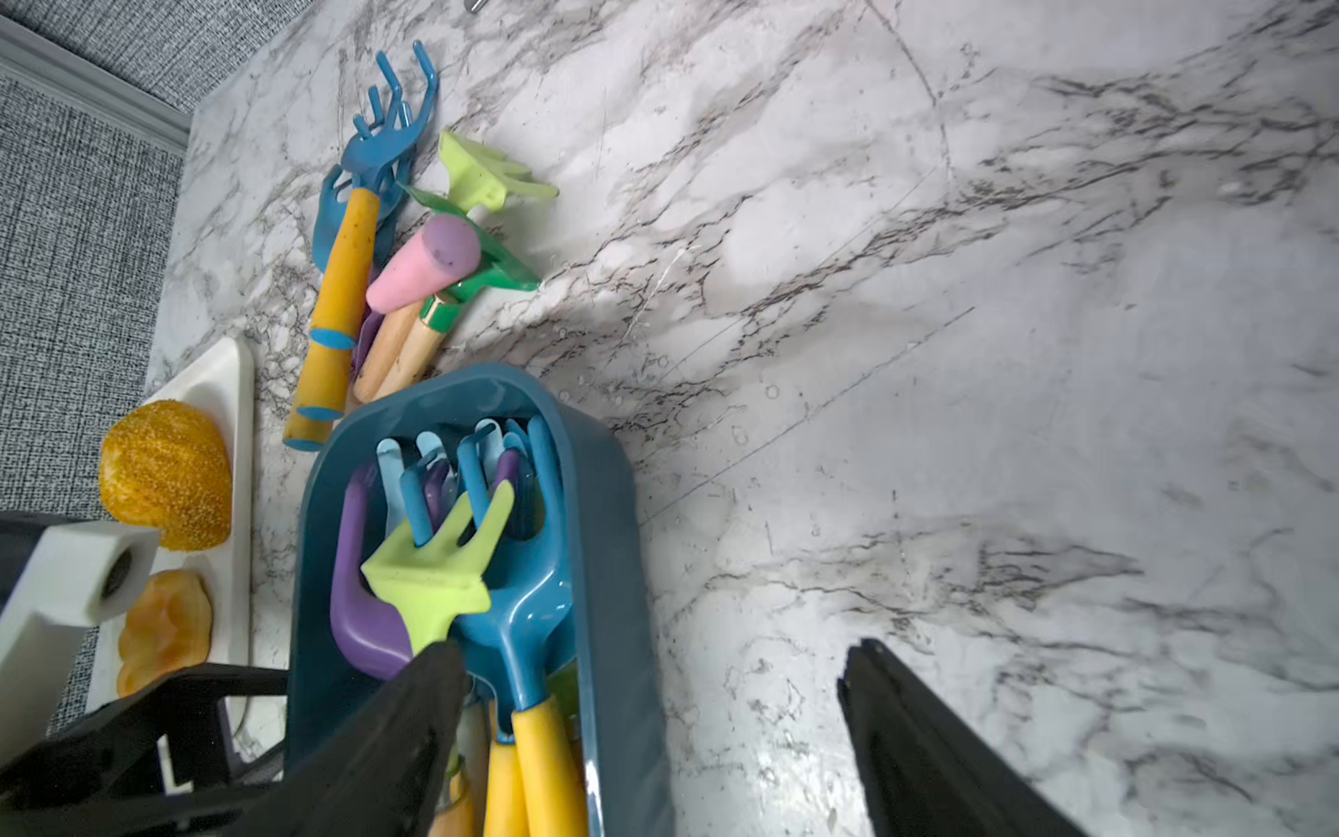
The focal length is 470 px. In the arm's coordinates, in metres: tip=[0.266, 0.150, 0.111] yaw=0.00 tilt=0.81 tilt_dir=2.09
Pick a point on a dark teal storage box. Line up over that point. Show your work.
Dark teal storage box: at (495, 390)
Spot straight below the gripper: (777, 599)
Error right in the image ≈ -0.096 m
Error up in the image ≈ 0.076 m
Image right, in the arm's axes = (cos(yaw), sin(yaw)) = (cos(0.00), sin(0.00)) = (1.000, 0.000)
Image up, in the arm's axes = (-sin(yaw), cos(yaw)) = (0.000, 1.000)
Move = error right × image right + error up × image up = -0.096 × (1.000, 0.000) + 0.076 × (0.000, 1.000) = (-0.096, 0.076) m
Goal = tip + move = (0.266, 0.150) + (-0.096, 0.076) = (0.170, 0.226) m
Distance to move = √((-0.096)² + 0.076²) = 0.122 m
Lined up before the move (within 0.02 m)? 0.122 ≥ 0.02, so no
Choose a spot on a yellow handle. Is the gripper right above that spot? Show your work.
Yellow handle: at (337, 318)
Spot straight below the gripper: (777, 599)
Error right in the image ≈ -0.254 m
Error up in the image ≈ 0.140 m
Image right, in the arm's axes = (cos(yaw), sin(yaw)) = (cos(0.00), sin(0.00)) = (1.000, 0.000)
Image up, in the arm's axes = (-sin(yaw), cos(yaw)) = (0.000, 1.000)
Move = error right × image right + error up × image up = -0.254 × (1.000, 0.000) + 0.140 × (0.000, 1.000) = (-0.254, 0.140) m
Goal = tip + move = (0.266, 0.150) + (-0.254, 0.140) = (0.012, 0.290) m
Distance to move = √((-0.254)² + 0.140²) = 0.290 m
Lined up (within 0.02 m)? 0.290 ≥ 0.02, so no
